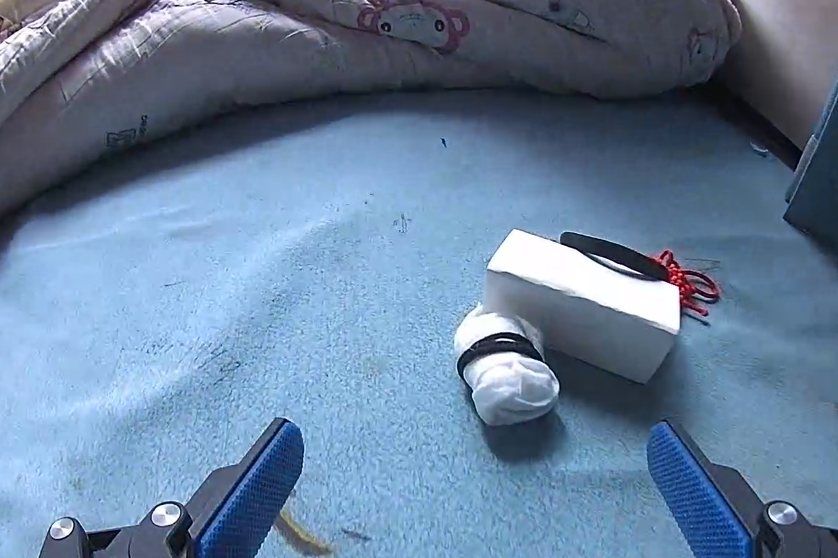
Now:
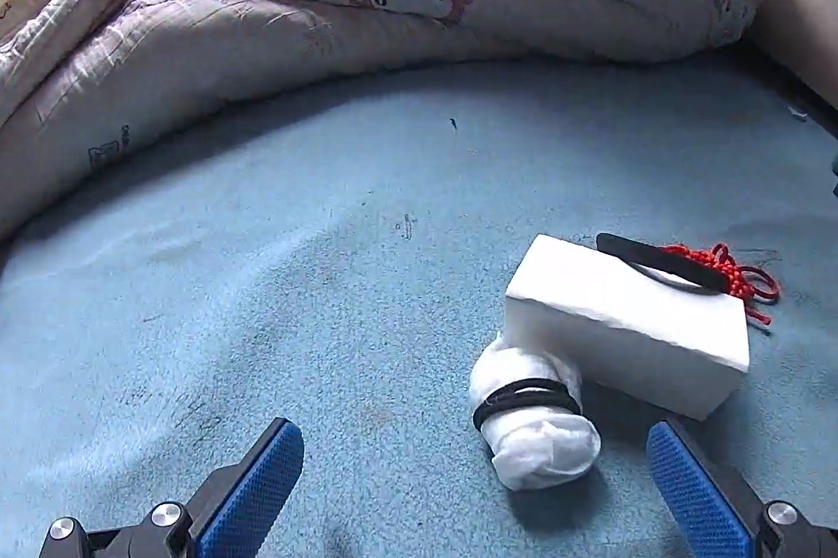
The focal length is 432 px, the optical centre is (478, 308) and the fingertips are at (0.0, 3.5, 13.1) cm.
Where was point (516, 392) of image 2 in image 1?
[493, 341]
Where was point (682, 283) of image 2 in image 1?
[627, 270]
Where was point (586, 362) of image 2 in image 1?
[549, 327]
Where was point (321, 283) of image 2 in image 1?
[330, 262]
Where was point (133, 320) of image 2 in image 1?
[153, 285]
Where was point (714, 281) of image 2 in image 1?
[655, 272]
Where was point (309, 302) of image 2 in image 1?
[320, 276]
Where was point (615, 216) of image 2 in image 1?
[579, 221]
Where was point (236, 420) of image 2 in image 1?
[254, 366]
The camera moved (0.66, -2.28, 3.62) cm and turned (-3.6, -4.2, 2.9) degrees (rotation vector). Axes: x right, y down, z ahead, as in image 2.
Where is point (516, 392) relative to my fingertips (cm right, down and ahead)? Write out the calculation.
Match in image 1: (493, 341)
Lens distortion: small
Without the rotation = (493, 341) rotated by (3.6, 4.2, -2.9) degrees = (526, 312)
Shift in y = 312 − 392 = -80 px
Pixels from centre = 312 − 308 = 4 px
Depth = (focal length × move down − pixels from centre × move ahead) / shift = (432 × (-2.28) − 4 × 3.62) / (-80) = (-984.96 − 14.48) / (-80) = -999.44 / (-80) = 12.5 cm
Right of the camera = (x − centre x) × depth / focal length = (516 − 478) × 12.5 / 432 = 1.1 cm
Down from the camera = (y − centre y) × depth / focal length = (392 − 308) × 12.5 / 432 = 2.4 cm
Offset = (right, down, depth) − fingertips = (1.1, 2.4, 12.5) − (0.0, 3.5, 13.1) = (1.1, -1.1, -0.6) cm
Between the fingers? maybe
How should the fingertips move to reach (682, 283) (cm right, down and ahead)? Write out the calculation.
Match in image 1: (627, 270)
Lens distortion: significant, but it mostly cancels in the depth
Without the rotation = (627, 270) rotated by (3.6, 4.2, -2.9) degrees = (662, 232)
Shift in y = 232 − 283 = -51 px
Pixels from centre = 232 − 308 = -76 px
Depth = (focal length × move down − pixels from centre × move ahead) / shift = (432 × (-2.28) − (-76) × 3.62) / (-51) = (-984.96 − (-275.12)) / (-51) = -709.84 / (-51) = 13.9 cm
Right of the camera ≈ 7.2 cm
Down from the camera ≈ -0.9 cm
Offset = (right, down, depth) − fingertips = (7.2, -0.9, 13.9) − (0.0, 3.5, 13.1) = (7.2, -4.4, 0.8) cm
Between the fingers? no
